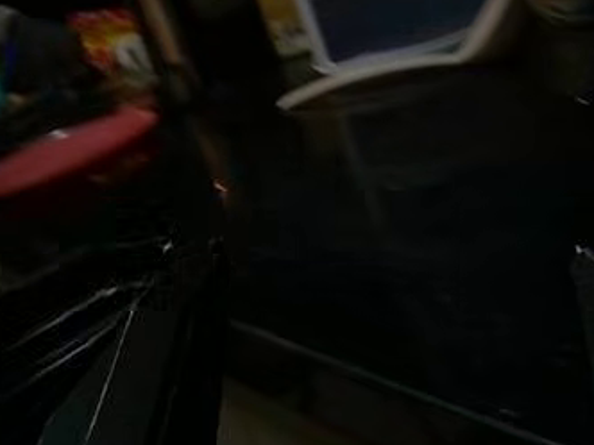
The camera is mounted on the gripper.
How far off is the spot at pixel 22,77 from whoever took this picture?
Around 49 in.

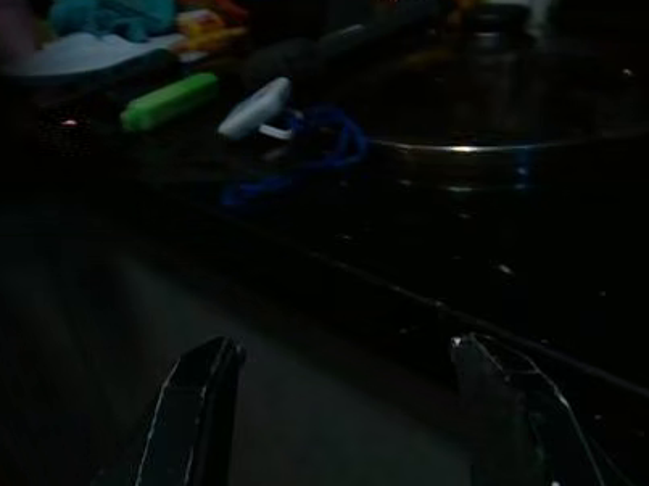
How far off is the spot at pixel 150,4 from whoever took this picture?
Around 33 in.

